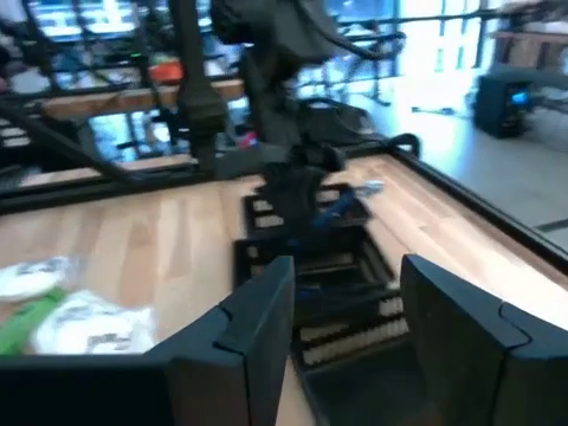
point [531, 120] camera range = 3174 mm
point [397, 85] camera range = 4656 mm
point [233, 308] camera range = 74 mm
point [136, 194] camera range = 716 mm
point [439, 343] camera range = 78 mm
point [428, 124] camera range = 3730 mm
